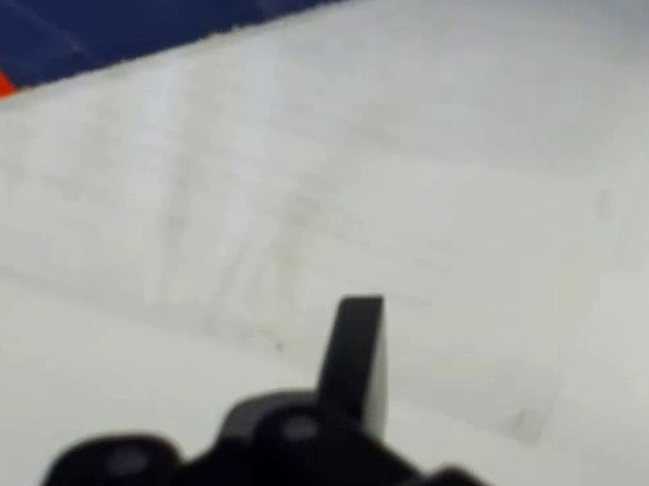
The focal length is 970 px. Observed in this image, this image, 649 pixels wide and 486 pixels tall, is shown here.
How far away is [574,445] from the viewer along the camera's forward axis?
26.2 cm

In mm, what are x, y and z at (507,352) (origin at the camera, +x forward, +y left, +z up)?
(254, -49, -29)

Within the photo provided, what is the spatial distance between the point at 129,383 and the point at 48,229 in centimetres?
5.5

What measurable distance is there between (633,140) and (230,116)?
9.9 cm

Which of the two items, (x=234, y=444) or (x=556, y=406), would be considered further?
(x=556, y=406)

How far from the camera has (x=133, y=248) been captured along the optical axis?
0.273m

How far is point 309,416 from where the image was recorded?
11.9cm

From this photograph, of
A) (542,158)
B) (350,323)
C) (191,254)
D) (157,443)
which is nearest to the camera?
(157,443)

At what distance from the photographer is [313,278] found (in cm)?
25.9

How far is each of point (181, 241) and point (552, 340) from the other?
102 millimetres

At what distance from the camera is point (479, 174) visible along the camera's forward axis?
233 mm

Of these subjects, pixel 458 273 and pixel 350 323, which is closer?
pixel 350 323

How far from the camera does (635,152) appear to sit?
22.0cm

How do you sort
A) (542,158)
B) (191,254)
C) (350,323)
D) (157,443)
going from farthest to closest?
(191,254) → (542,158) → (350,323) → (157,443)

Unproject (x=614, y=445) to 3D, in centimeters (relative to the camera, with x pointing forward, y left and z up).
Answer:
(25.9, -7.9, -5.6)

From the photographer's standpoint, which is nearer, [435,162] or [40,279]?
[435,162]

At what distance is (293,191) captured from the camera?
9.81 inches

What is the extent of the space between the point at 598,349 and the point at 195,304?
11.1 centimetres

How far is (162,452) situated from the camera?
0.373ft

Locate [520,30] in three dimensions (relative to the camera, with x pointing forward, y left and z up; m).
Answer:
(0.215, -0.044, 0.048)

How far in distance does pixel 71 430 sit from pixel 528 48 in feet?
0.629

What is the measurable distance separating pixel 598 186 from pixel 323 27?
7.5 cm

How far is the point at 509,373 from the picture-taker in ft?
0.842
